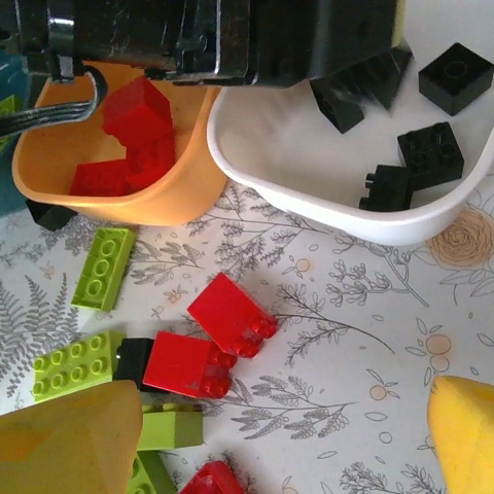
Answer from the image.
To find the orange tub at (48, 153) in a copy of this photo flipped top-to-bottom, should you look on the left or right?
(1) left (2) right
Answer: (1) left
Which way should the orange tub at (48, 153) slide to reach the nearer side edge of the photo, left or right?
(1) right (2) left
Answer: (2) left
